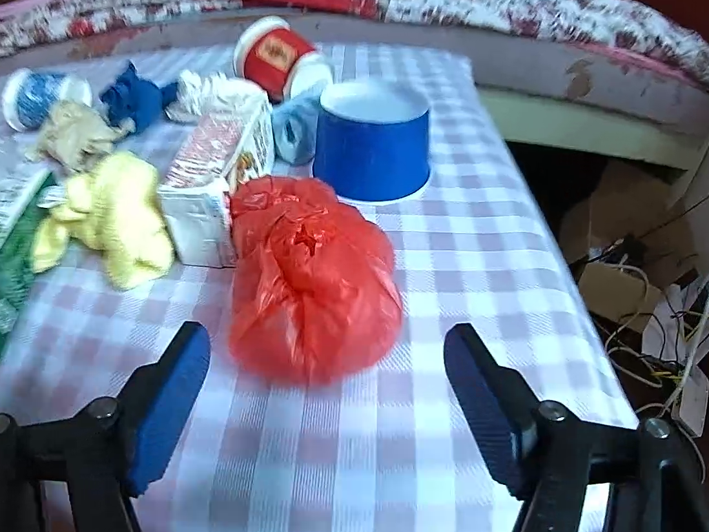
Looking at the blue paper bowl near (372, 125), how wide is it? roughly 6.8 cm
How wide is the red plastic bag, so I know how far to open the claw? roughly 6.3 cm
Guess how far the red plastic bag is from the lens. roughly 14.0 cm
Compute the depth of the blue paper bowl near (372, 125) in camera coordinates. roughly 21.5 cm
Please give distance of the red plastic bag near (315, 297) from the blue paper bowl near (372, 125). roughly 11.4 cm
